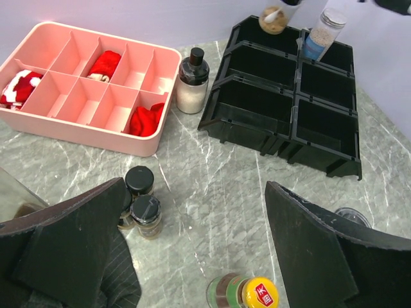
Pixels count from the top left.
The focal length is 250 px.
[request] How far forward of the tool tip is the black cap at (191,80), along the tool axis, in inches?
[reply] Depth-wise, along the approach, the black cap at (191,80) lies in front of the fingers by 13.1 in.
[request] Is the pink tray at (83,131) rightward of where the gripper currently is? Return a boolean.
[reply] false
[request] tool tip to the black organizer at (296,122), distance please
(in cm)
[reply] The distance separating the black organizer at (296,122) from the fingertips is 38.5 cm.
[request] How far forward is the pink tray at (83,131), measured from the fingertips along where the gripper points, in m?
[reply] The approach depth from the fingertips to the pink tray at (83,131) is about 0.220 m.
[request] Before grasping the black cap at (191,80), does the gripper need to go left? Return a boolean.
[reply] true
